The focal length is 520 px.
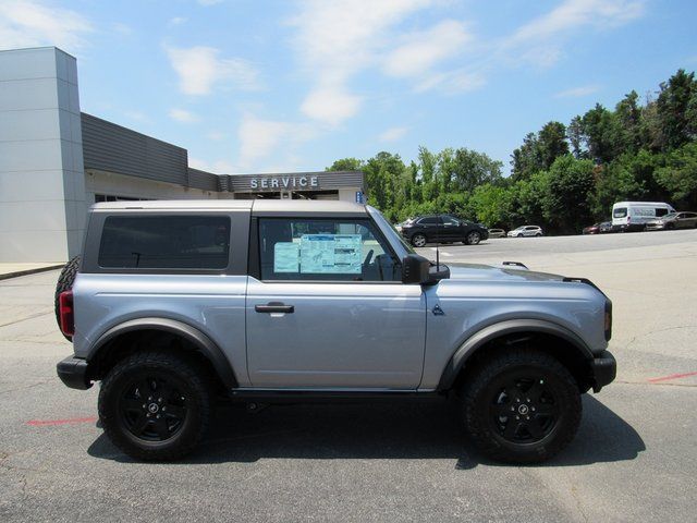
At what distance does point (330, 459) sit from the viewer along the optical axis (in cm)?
368

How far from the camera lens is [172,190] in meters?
28.9

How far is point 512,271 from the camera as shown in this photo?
4293mm

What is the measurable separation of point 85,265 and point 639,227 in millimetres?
46667

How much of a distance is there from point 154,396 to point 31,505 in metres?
0.91

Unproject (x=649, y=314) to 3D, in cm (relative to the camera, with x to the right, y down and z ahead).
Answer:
(465, 82, 801)

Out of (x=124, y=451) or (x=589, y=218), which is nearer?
(x=124, y=451)

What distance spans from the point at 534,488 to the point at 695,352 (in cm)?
428

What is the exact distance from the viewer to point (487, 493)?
10.5 feet

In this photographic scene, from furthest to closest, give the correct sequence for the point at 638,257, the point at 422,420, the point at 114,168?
the point at 114,168 > the point at 638,257 > the point at 422,420

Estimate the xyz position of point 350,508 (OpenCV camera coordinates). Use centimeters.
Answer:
(1, 144, 303)

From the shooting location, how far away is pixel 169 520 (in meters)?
2.92

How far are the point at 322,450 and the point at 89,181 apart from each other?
20.2m

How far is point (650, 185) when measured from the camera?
54.6 m

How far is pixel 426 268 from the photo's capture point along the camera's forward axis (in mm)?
3391

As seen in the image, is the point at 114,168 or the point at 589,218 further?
the point at 589,218

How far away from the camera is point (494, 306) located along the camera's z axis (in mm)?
3514

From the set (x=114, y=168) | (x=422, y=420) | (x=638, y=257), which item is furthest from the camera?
(x=114, y=168)

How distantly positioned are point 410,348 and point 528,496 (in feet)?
3.73

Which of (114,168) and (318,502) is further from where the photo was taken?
(114,168)

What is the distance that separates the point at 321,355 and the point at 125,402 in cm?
142

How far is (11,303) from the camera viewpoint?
10633 millimetres

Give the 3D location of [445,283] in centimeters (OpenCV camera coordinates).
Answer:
(68, 16, 362)
